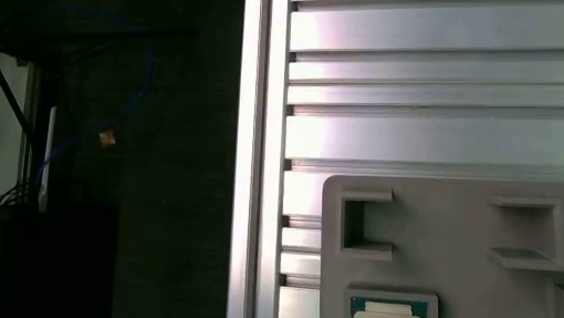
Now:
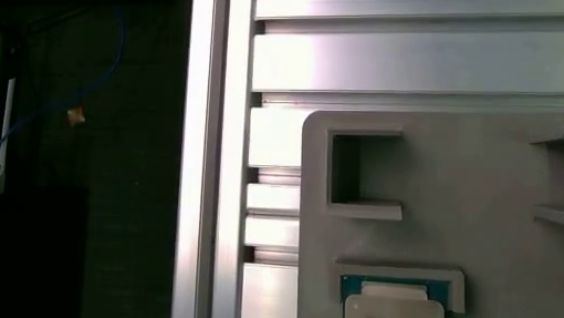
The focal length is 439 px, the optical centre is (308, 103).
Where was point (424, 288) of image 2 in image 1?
[409, 307]
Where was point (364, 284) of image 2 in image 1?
[367, 303]
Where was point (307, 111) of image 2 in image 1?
[326, 174]
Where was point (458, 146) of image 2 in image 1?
[438, 202]
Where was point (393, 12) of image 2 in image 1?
[390, 100]
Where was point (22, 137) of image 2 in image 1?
[59, 159]
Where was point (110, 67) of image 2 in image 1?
[139, 93]
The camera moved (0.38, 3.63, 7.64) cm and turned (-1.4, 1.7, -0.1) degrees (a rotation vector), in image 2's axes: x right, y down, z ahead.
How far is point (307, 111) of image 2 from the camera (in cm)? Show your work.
Match in image 1: (326, 174)
Lens distortion: small
Without the rotation = (326, 174) rotated by (1.4, -1.7, 0.1) degrees = (313, 163)
Shift in y = 163 - 111 = 52 px
Pixels from centre = 163 - 103 = 60 px
Depth = (focal length × move down - pixels from centre × move ahead) / shift = (439 × 3.63 - 60 × 7.64) / 52 = (1593.57 - 458.4) / 52 = 1135.17 / 52 = 21.8 cm
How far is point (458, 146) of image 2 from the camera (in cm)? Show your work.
Match in image 1: (438, 202)
Lens distortion: small
Without the rotation = (438, 202) rotated by (1.4, -1.7, 0.1) degrees = (423, 190)
Shift in y = 190 - 146 = 44 px
Pixels from centre = 190 - 103 = 87 px
Depth = (focal length × move down - pixels from centre × move ahead) / shift = (439 × 3.63 - 87 × 7.64) / 44 = (1593.57 - 664.68) / 44 = 928.89 / 44 = 21.1 cm
